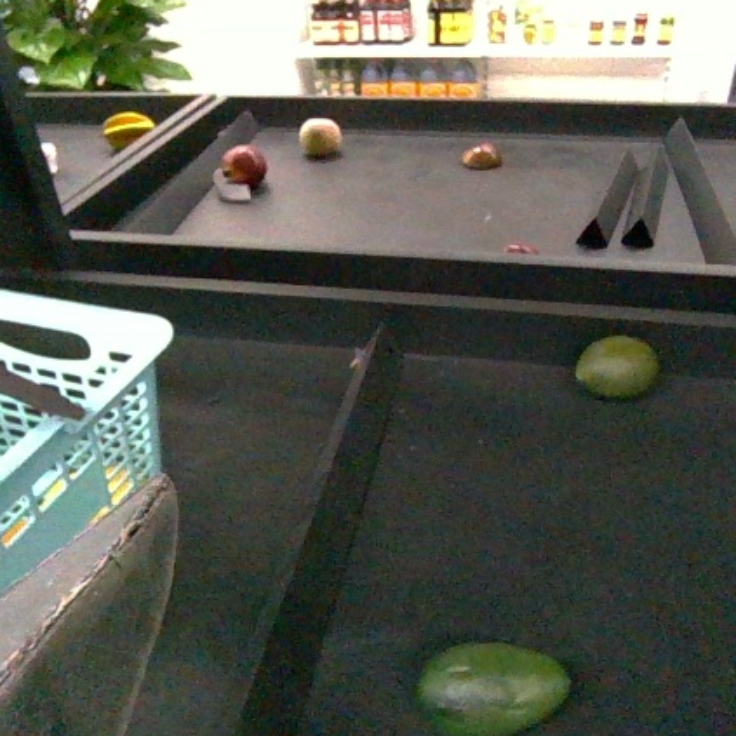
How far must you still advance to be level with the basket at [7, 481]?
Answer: Approximately 238 mm
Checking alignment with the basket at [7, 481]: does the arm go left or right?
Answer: Left
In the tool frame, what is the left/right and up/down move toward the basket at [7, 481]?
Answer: 244 mm to the left, 203 mm down
